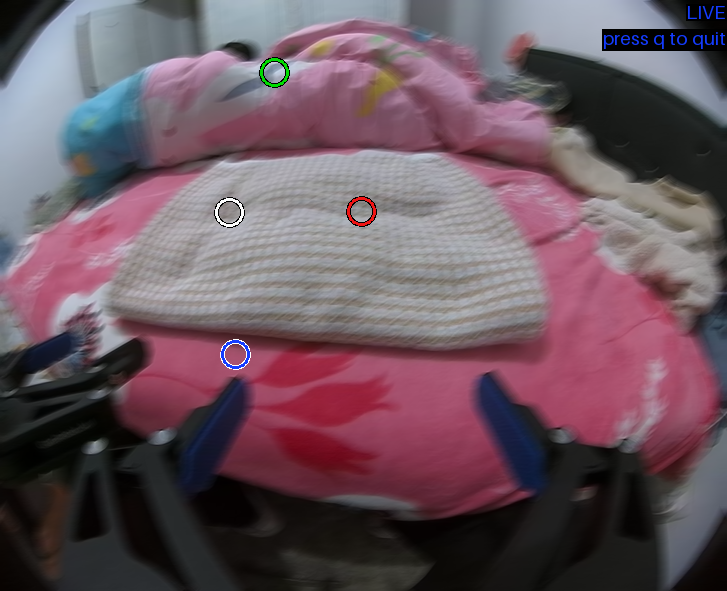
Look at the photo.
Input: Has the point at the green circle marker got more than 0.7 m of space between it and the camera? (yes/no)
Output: No
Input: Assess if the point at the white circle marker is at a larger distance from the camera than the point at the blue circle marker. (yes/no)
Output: Yes
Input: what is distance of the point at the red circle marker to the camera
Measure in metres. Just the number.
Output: 0.29
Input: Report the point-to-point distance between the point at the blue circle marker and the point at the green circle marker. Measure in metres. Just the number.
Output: 0.56
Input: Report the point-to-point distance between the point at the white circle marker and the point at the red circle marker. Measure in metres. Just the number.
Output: 0.16
